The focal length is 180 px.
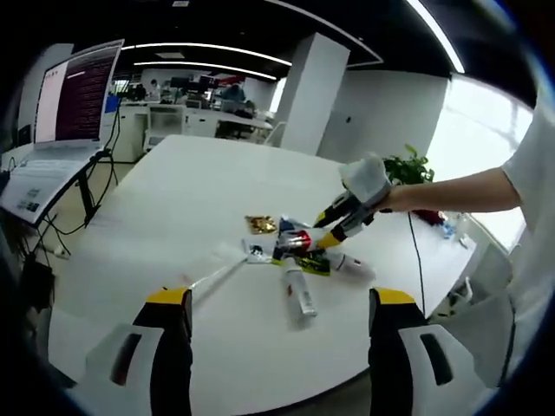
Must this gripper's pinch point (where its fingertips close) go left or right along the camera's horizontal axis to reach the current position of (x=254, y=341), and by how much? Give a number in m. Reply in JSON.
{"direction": "left", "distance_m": 0.032}

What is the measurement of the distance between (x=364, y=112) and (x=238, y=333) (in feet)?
11.913

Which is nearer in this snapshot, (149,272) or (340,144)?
(149,272)

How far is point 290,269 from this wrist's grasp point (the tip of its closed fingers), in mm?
172

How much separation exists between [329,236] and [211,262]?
220mm

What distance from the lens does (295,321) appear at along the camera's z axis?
0.756 ft

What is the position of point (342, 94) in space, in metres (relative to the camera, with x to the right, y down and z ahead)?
(1.317, -2.478, 3.292)

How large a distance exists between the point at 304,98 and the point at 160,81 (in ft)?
14.776

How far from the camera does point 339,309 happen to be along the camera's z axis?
265 millimetres

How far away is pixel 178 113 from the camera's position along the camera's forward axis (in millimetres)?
1452

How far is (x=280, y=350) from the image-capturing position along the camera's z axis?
186 mm

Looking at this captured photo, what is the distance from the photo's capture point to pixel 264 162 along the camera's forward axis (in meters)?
0.830

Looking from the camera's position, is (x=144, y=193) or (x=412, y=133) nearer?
(x=144, y=193)

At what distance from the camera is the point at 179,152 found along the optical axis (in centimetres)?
68.1

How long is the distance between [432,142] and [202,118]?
3082 millimetres

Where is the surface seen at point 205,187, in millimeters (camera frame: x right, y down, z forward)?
(-214, -57, 488)

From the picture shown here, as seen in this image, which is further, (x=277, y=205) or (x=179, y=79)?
(x=179, y=79)

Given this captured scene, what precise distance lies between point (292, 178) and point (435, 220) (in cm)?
90.5

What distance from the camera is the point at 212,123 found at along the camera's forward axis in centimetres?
202.1

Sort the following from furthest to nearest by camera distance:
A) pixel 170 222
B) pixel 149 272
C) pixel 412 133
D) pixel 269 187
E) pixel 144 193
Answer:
pixel 412 133 → pixel 269 187 → pixel 144 193 → pixel 170 222 → pixel 149 272

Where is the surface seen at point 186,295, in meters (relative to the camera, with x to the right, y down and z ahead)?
(-0.058, 0.054, 0.093)

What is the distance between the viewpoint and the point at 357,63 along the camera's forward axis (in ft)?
8.836

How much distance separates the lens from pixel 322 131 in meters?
2.945

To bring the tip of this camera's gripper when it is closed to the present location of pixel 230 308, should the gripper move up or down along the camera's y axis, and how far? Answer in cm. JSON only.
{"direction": "down", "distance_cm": 9.0}

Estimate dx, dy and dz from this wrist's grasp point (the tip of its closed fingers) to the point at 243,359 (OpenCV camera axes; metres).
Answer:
(-0.044, 0.133, 0.039)

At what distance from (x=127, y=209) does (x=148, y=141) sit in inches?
69.05

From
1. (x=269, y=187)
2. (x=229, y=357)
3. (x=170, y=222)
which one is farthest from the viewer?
(x=269, y=187)
